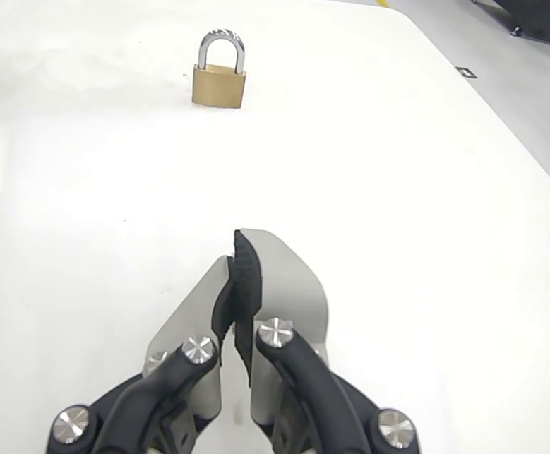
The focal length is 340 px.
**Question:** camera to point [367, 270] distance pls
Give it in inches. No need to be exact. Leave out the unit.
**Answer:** 9

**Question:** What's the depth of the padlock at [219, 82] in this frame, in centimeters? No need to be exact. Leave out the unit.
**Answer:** 30

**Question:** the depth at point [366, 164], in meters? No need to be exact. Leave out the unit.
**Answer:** 0.31

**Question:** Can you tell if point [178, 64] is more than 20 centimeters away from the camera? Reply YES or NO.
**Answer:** YES

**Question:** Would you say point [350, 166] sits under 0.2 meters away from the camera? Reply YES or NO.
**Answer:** NO

